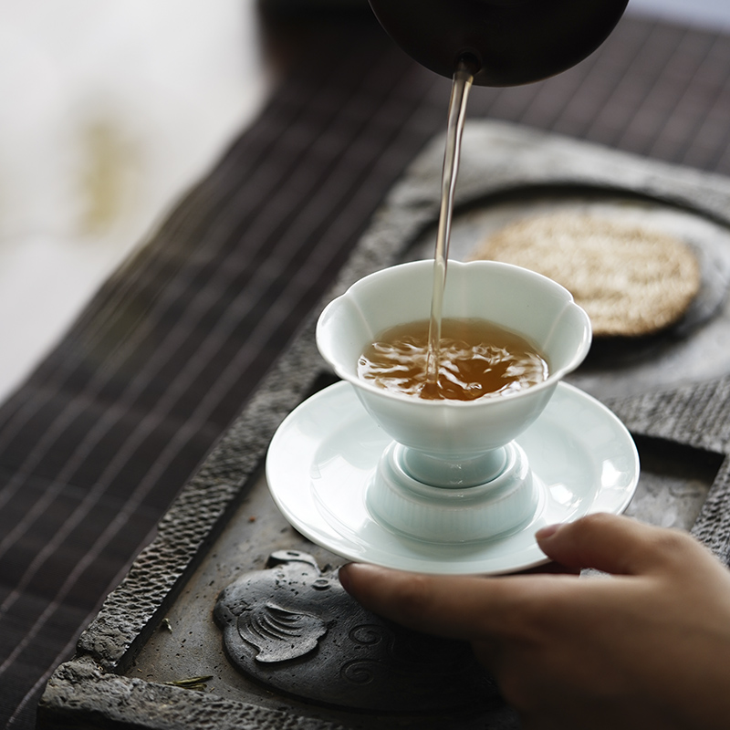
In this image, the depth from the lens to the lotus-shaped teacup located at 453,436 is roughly 15.4 in.
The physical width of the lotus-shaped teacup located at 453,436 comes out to 3.1 in.
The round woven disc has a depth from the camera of 22.7 in.
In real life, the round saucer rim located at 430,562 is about 3.9 in long.
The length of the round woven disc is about 3.3 in.
